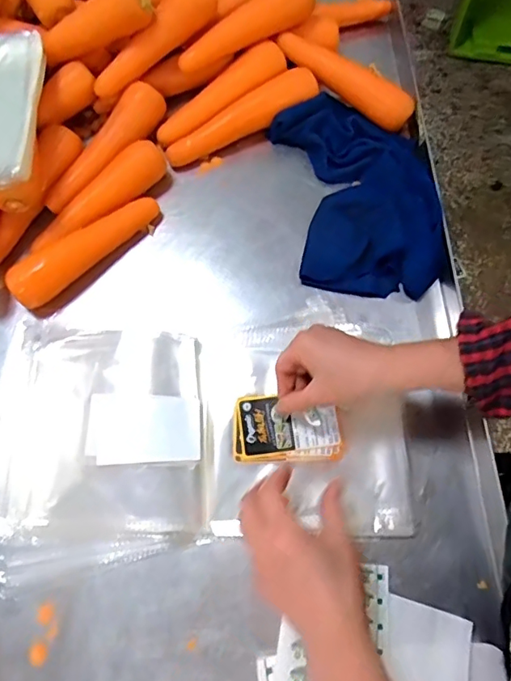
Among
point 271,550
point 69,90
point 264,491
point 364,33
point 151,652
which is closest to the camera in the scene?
point 271,550

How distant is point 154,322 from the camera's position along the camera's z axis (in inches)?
21.86

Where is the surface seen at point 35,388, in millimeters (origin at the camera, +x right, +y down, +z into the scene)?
(-232, 51, 545)

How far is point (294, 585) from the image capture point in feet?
1.224

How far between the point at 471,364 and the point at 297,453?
19.6 centimetres

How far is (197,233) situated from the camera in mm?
620

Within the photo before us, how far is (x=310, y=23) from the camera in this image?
66.9 cm

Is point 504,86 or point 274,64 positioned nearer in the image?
point 274,64

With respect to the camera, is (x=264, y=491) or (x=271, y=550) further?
(x=264, y=491)

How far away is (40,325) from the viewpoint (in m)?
0.578

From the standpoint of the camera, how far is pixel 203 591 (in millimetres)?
493

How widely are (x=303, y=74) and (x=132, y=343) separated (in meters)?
0.395

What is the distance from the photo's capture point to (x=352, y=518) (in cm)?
50.1

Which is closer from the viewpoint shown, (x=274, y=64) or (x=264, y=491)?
(x=264, y=491)

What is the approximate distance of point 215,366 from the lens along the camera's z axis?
54.3 centimetres

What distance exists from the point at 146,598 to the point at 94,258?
36.5 centimetres

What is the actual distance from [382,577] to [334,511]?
0.125 metres

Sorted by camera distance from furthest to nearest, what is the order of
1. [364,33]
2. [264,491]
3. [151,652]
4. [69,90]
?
[364,33] > [69,90] > [151,652] > [264,491]

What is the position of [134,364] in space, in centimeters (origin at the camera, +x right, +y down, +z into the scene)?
(-12.3, 2.4, 52.8)

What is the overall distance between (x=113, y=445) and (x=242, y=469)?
0.417 feet

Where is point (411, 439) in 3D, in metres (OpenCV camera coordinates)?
(0.161, 0.102, 0.532)

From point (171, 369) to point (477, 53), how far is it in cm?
241.4

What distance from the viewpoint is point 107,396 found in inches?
20.40
